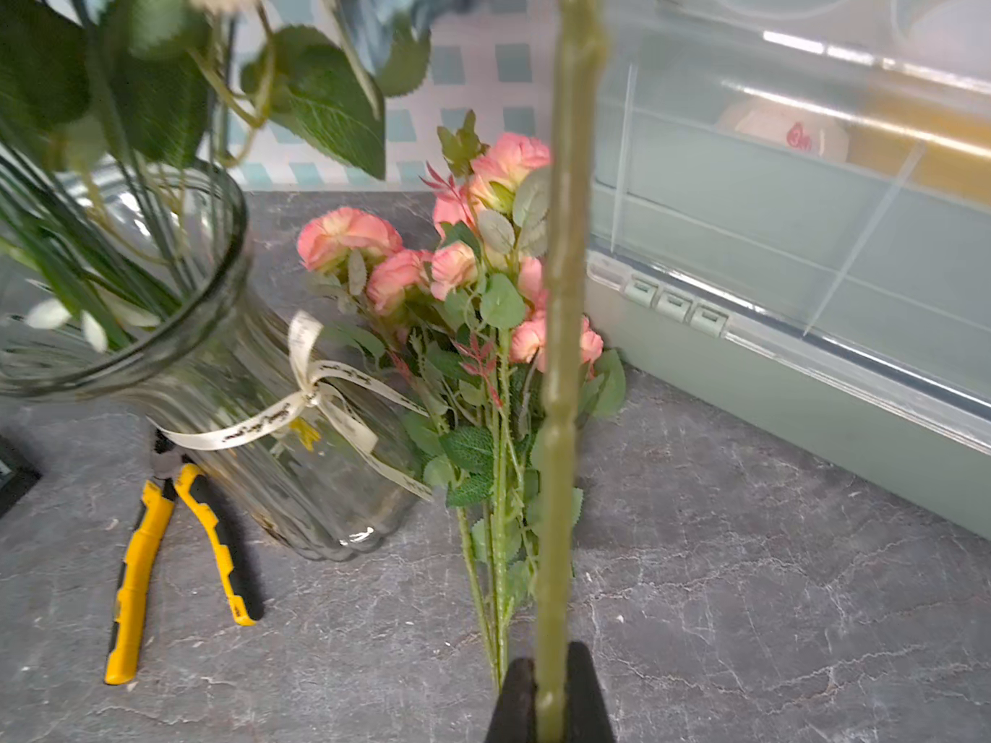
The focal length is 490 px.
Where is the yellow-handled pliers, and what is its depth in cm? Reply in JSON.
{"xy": [181, 480], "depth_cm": 34.6}
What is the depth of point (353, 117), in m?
0.171
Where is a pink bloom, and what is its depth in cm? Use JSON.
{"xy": [344, 230], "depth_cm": 36.3}
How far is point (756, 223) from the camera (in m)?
0.230
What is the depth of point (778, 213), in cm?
22.1
